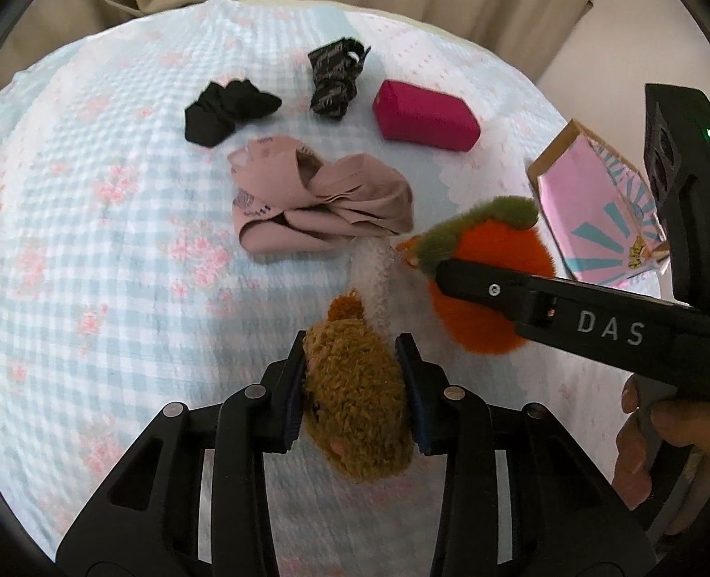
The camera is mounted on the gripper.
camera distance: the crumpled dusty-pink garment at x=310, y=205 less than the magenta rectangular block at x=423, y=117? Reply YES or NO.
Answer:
YES
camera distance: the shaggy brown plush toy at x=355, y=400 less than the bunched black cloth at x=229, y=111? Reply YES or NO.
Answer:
YES
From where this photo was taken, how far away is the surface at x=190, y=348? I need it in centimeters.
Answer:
About 12.6 cm.
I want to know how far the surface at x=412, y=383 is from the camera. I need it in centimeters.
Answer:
Maybe 8.7 cm.
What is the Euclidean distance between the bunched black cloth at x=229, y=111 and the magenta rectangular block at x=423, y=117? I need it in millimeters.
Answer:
approx 161 mm
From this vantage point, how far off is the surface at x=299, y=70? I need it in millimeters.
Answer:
The depth is 238 mm.
